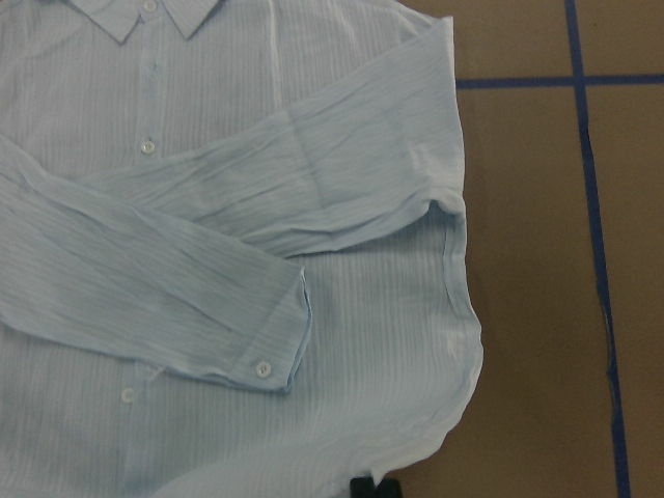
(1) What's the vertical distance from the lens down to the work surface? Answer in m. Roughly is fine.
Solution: 0.41 meters
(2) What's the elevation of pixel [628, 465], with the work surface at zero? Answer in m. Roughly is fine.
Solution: 0.00 meters
